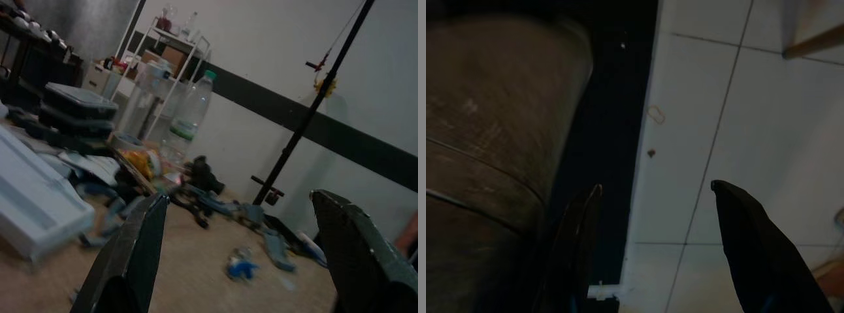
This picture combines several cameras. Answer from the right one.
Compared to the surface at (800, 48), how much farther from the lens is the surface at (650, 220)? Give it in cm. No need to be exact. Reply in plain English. Behind the surface at (800, 48), at a greater camera distance, sits the surface at (650, 220), by 20 centimetres.
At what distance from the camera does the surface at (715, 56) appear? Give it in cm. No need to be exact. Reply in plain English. From the viewpoint of this photo, the surface at (715, 56) is 64 centimetres away.
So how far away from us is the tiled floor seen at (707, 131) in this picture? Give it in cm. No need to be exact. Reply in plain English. The depth at the tiled floor seen at (707, 131) is 70 centimetres.
